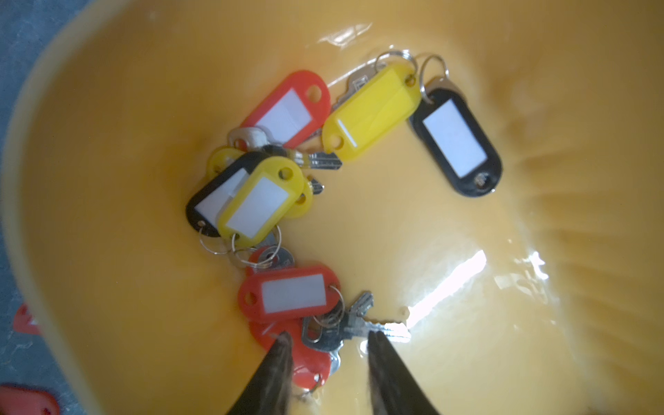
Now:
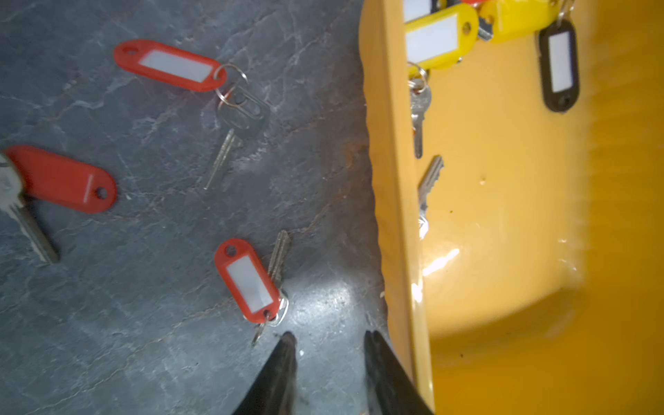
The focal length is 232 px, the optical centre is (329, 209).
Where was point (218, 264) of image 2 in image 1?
out of view
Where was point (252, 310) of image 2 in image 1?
out of view
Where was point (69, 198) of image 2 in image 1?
out of view
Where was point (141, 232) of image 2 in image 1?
out of view
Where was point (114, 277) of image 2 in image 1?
out of view
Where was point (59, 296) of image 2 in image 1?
out of view
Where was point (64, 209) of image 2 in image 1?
out of view
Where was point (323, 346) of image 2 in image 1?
out of view
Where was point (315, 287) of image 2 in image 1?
out of view
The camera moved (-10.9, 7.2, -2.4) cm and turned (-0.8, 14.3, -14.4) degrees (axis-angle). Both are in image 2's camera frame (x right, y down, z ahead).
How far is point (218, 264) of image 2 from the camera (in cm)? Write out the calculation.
In image 1: out of view, so can't triangulate
Estimated depth: about 12.7 cm
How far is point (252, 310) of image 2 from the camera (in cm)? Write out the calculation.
In image 1: out of view, so can't triangulate
Estimated depth: about 13.2 cm
